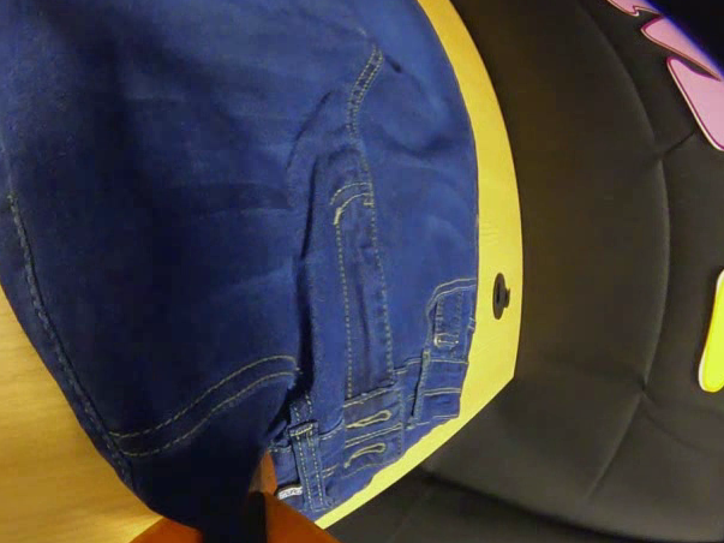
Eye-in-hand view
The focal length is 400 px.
Estimate depth: pixel <458, 216>.
=> Roughly 11.2 inches.
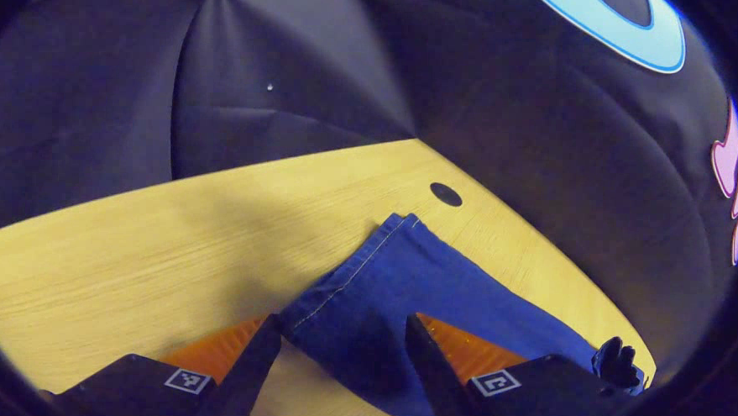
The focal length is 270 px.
Estimate depth: pixel <253, 89>.
=> Roughly 16.5 inches.
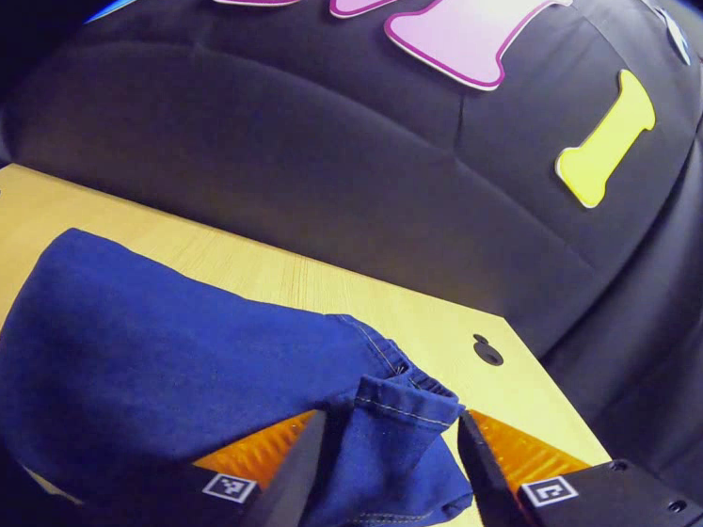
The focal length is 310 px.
Estimate depth: pixel <565, 232>.
=> Roughly 15.1 inches.
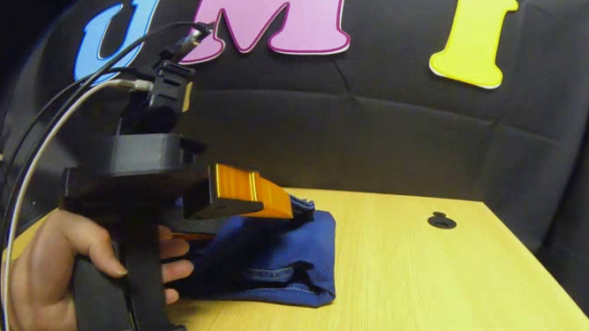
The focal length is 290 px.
Estimate depth: pixel <363, 287>.
=> Roughly 11.6 inches.
